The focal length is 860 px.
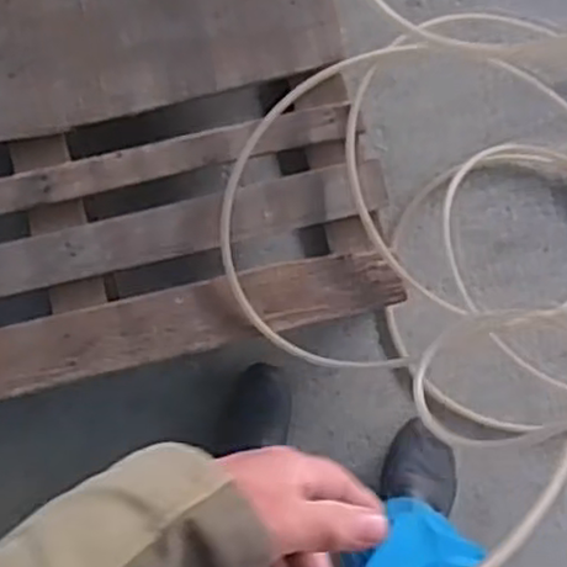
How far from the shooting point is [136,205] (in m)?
1.26

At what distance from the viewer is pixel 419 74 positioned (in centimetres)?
125.7

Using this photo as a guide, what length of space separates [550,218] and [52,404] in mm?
780

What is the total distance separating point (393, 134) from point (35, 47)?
52.6cm

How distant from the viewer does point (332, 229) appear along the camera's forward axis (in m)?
1.14

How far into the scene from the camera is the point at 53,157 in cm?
118.8

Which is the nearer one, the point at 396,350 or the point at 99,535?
the point at 99,535

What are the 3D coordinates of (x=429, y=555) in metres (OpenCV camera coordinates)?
(0.178, 0.333, 1.059)

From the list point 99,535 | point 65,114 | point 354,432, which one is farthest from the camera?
point 354,432

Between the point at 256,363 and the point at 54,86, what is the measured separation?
0.48 meters

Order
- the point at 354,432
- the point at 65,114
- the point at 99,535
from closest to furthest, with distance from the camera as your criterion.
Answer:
the point at 99,535
the point at 65,114
the point at 354,432

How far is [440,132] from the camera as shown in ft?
4.13

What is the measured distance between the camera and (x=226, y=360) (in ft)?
4.10

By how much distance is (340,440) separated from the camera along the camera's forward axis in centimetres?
126.3

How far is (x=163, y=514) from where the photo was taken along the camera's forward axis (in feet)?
1.39

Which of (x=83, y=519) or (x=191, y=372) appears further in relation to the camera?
(x=191, y=372)

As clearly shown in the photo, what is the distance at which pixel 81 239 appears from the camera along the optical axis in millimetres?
1145

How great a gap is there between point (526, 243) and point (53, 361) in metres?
0.70

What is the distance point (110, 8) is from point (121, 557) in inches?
36.23

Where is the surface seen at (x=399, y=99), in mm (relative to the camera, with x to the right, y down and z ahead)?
(169, -270, 1262)

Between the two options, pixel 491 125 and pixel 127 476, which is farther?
pixel 491 125

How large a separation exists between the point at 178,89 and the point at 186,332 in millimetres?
331

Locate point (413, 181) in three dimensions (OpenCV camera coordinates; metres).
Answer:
(0.189, -0.149, 1.265)
